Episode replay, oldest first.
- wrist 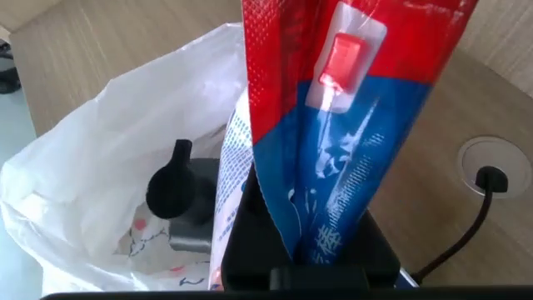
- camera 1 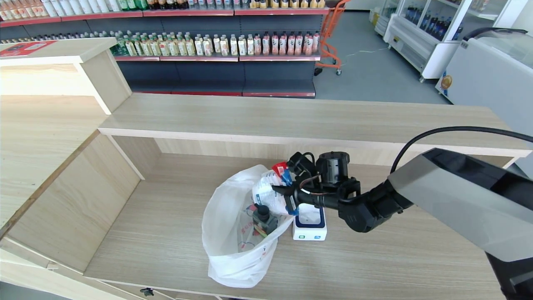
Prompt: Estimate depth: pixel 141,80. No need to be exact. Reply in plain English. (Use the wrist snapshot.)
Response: 28 cm.

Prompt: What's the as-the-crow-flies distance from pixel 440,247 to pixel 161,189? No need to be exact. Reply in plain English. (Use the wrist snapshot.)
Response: 23 cm

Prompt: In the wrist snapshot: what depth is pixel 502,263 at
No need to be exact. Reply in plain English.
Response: It's 21 cm away.

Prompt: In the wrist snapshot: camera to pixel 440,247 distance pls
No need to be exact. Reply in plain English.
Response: Pixel 440,247 sits about 23 cm away.

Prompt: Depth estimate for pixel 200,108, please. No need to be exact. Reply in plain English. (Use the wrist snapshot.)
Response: 29 cm, roughly.

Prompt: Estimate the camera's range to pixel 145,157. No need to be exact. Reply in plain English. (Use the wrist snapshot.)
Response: Around 29 cm.

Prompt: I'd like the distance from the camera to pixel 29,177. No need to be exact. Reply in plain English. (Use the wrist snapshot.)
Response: Pixel 29,177 sits about 22 cm away.

